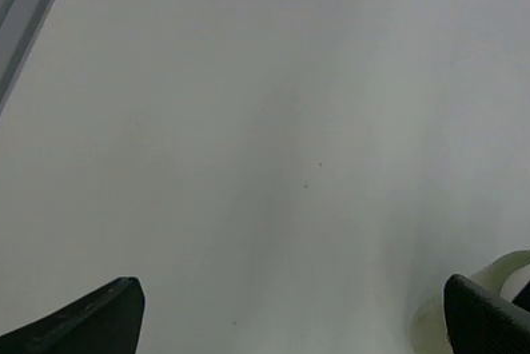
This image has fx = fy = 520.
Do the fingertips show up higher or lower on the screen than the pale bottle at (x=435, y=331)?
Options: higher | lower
higher
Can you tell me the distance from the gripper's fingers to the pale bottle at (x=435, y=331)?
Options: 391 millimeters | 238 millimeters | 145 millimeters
238 millimeters
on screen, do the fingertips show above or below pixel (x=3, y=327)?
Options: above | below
above
